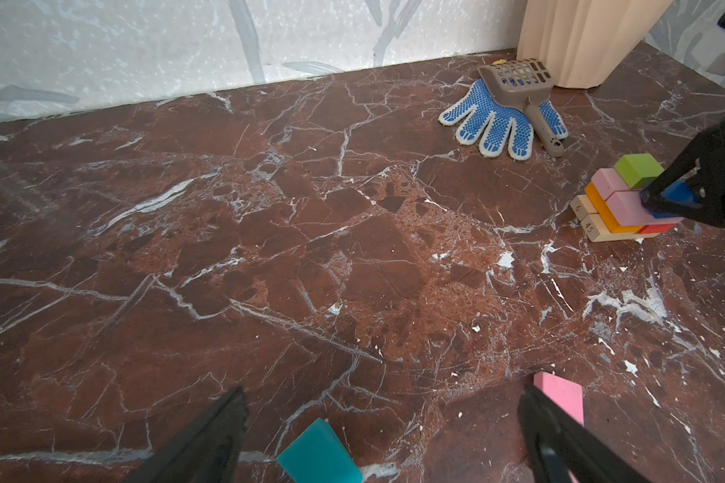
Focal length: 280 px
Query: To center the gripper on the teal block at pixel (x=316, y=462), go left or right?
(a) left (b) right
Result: (a)
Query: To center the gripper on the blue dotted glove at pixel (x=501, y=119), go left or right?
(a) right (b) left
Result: (a)
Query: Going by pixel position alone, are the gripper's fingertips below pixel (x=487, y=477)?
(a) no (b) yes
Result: (a)
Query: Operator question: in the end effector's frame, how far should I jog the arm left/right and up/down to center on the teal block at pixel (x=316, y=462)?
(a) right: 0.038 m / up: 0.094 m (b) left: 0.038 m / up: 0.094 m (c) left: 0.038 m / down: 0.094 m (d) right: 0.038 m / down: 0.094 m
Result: (c)
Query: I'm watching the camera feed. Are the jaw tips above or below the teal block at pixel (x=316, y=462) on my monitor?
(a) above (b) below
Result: (a)
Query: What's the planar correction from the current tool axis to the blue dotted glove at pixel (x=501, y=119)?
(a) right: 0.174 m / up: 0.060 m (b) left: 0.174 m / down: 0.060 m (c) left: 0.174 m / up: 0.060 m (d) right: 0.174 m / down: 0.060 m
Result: (a)
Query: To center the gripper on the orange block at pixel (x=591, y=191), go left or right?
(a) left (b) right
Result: (b)
